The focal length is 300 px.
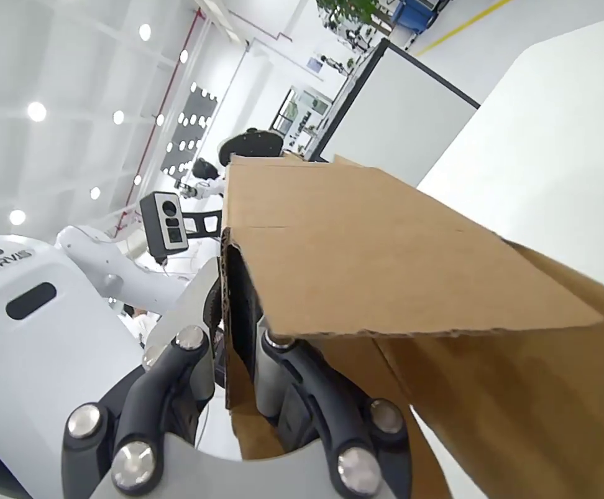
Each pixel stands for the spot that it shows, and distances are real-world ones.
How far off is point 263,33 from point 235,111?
1691mm

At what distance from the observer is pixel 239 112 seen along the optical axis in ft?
22.07

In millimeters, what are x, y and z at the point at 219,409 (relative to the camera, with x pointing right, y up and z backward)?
(-116, -223, -393)

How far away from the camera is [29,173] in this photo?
3.74 meters

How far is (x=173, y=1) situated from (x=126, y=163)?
322.5 cm

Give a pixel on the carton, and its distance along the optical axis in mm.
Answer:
(365, 256), 101 mm

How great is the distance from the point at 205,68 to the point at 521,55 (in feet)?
24.59

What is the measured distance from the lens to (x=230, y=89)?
6621 mm

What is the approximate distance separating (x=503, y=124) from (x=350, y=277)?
639 mm

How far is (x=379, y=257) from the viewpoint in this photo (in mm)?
101

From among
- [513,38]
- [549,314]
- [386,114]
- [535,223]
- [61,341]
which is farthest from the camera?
[513,38]

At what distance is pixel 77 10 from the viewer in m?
3.59

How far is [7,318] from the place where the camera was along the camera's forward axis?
0.26 meters

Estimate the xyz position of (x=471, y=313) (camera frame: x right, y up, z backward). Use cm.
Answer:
(4.3, -1.7, -8.2)

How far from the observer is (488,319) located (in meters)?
0.08

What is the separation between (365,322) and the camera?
7.9cm

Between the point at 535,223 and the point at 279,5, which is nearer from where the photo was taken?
the point at 535,223

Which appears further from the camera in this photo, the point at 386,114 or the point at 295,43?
the point at 295,43
